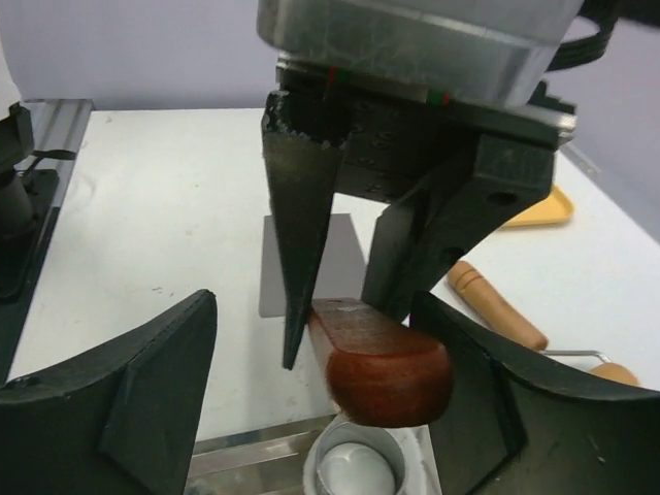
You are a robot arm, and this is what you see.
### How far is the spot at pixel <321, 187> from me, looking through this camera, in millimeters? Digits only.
125

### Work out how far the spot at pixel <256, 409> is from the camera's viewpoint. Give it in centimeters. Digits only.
34.9

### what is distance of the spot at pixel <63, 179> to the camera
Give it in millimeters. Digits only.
529

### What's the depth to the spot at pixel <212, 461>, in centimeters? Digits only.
31.5

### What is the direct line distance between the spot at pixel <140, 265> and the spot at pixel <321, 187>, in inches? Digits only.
14.7

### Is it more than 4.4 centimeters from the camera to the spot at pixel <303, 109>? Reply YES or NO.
YES

